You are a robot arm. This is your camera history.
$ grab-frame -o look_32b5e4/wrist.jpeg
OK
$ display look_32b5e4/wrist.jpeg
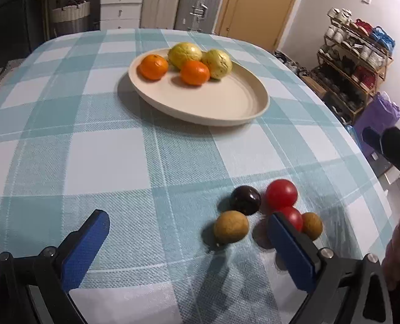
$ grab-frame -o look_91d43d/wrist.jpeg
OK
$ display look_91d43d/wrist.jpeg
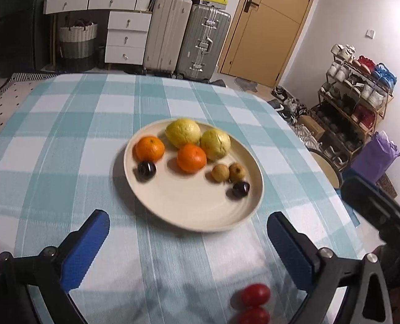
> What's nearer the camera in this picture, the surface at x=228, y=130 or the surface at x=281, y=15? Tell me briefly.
Looks like the surface at x=228, y=130.
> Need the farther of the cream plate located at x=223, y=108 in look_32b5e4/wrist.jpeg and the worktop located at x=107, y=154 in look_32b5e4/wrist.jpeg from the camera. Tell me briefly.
The cream plate, it's more distant.
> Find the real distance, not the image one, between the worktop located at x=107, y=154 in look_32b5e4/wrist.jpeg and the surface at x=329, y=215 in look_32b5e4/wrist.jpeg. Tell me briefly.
Somewhere around 29.3 cm.
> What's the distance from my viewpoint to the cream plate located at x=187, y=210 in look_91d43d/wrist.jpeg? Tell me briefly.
I'd say 26.9 cm.
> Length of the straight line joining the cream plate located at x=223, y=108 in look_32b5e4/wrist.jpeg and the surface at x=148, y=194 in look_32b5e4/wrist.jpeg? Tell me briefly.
~17.2 cm
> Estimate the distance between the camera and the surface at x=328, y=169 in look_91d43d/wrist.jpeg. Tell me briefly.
I'd estimate 93.7 cm.
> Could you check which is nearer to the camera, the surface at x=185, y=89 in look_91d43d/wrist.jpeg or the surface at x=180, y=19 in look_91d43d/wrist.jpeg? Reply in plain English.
The surface at x=185, y=89 in look_91d43d/wrist.jpeg, by the look of it.
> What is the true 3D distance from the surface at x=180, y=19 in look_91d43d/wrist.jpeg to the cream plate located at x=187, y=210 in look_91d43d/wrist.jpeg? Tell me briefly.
Roughly 172.9 cm.
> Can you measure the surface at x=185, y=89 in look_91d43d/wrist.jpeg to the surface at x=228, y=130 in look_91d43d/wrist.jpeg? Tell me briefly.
I get 20.8 cm.
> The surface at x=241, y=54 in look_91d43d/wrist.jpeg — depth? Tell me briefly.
230.5 cm.
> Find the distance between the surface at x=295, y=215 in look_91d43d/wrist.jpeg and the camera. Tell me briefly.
The surface at x=295, y=215 in look_91d43d/wrist.jpeg sits about 32.9 cm away.
